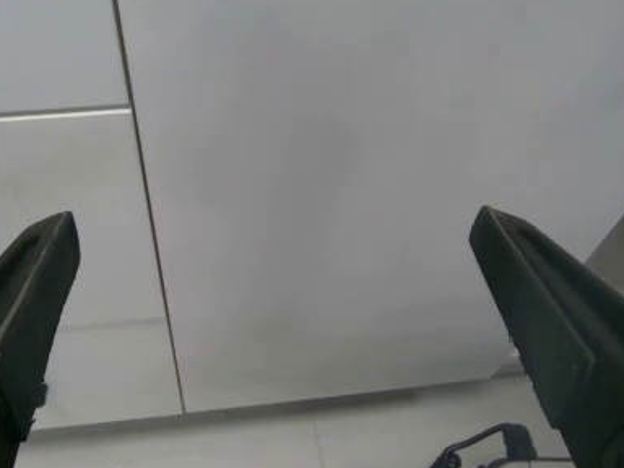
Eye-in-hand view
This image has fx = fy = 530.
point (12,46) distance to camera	0.25 meters
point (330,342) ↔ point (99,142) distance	0.33 meters
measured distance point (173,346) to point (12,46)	0.32 meters
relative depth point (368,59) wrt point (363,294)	-0.19 meters
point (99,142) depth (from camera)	0.30 meters
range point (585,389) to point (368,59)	0.25 meters
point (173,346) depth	0.50 meters
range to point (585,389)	0.09 meters
